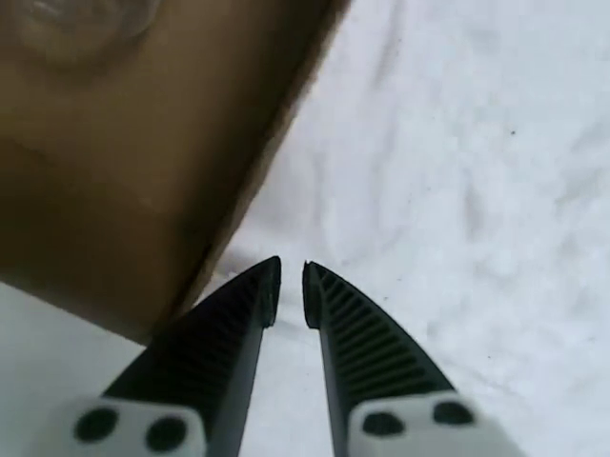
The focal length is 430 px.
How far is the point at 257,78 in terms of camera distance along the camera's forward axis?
160 mm

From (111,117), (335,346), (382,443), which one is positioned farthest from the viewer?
(111,117)

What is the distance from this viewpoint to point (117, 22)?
141mm

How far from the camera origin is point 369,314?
0.11 meters

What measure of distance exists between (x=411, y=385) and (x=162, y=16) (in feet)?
0.45

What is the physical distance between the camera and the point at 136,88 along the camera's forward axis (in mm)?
150

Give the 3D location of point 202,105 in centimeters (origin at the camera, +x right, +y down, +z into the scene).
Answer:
(-4.2, -4.6, 16.1)

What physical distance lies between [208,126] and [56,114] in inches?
1.95

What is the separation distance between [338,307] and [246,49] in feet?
0.33

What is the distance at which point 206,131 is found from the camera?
16.5cm

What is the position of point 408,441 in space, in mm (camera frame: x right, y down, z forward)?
(16, 36, 73)

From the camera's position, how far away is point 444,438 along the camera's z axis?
7.3cm

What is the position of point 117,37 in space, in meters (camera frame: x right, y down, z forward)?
(-0.065, -0.063, 0.142)

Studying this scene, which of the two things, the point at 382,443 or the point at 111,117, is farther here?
the point at 111,117

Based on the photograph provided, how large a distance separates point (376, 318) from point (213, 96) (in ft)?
0.34

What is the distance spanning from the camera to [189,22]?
14.7 cm

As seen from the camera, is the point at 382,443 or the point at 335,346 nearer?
the point at 382,443

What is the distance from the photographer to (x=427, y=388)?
0.09 meters

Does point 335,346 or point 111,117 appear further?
point 111,117

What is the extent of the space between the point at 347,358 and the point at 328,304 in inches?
0.86

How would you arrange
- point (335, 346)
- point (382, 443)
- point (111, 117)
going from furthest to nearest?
point (111, 117)
point (335, 346)
point (382, 443)

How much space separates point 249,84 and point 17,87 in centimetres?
7.5

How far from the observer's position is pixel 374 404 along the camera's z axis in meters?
0.08
